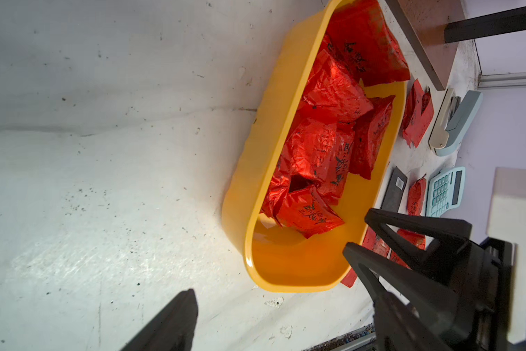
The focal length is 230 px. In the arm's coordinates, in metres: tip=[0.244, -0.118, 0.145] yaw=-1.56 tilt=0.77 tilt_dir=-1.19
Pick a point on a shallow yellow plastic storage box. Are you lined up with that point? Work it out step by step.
Shallow yellow plastic storage box: pixel (291, 264)
Spot straight below the gripper: (180, 212)
Gap right in the image ≈ 0.092 m
Gap up in the image ≈ -0.069 m
Image right, in the arm's axes = (cos(yaw), sin(yaw)) = (cos(-1.56), sin(-1.56)) = (0.011, -1.000)
Image up, in the arm's axes = (-sin(yaw), cos(yaw)) = (1.000, 0.011)
Move = gap right × image right + gap up × image up = 0.092 × (0.011, -1.000) + (-0.069) × (1.000, 0.011) = (-0.068, -0.093) m
Target = tip + move = (0.244, -0.118) + (-0.068, -0.093) = (0.176, -0.211) m
Distance to move = √((-0.068)² + (-0.093)²) = 0.115 m
Lined up (within 0.02 m)? 0.115 ≥ 0.02, so no
